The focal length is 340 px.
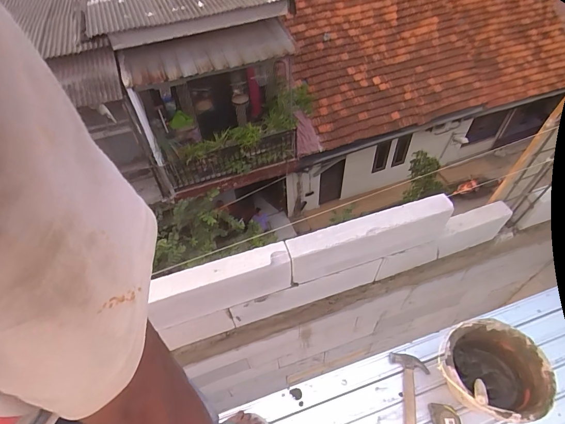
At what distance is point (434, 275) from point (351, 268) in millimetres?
569

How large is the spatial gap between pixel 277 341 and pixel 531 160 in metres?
1.233

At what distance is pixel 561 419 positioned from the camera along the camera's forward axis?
1049mm

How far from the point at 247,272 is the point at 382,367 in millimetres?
581

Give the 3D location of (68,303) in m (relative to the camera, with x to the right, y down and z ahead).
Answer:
(-0.103, 0.044, 0.165)

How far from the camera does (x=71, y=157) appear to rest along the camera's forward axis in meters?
0.162

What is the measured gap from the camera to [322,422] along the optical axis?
108.3cm

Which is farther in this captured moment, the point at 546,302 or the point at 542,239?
the point at 542,239

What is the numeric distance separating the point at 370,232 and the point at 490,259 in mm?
914

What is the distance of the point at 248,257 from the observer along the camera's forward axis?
3.487 feet

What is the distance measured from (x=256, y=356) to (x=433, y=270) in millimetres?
911

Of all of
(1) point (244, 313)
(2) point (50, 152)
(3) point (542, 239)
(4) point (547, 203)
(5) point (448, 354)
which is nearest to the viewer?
(2) point (50, 152)

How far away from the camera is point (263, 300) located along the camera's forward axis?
1212 millimetres

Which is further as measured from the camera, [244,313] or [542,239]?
[542,239]

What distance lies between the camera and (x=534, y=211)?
1.426 meters

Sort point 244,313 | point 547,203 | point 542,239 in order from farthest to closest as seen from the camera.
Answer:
point 542,239
point 547,203
point 244,313

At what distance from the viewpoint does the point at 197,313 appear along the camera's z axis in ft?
3.637

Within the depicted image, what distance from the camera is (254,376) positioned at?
72.09 inches

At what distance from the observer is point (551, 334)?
1217mm

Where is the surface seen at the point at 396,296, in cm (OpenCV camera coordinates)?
(55.3, 40.8, 165.2)

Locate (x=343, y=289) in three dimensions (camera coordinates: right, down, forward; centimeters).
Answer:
(24.0, 30.6, 135.5)

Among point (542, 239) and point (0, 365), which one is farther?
point (542, 239)

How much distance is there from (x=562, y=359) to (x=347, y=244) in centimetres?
85.0
